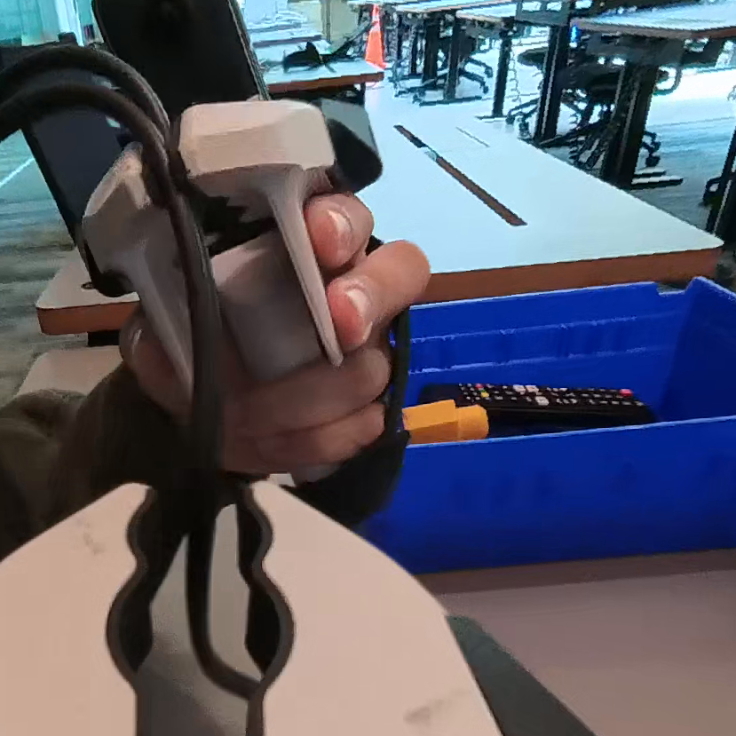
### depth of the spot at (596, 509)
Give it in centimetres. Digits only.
46.0

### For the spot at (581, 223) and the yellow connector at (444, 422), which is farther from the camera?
spot at (581, 223)

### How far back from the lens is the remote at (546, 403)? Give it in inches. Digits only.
23.5

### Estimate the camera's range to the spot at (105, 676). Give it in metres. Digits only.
0.073

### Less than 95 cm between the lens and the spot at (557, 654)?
yes

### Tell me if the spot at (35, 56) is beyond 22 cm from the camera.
no

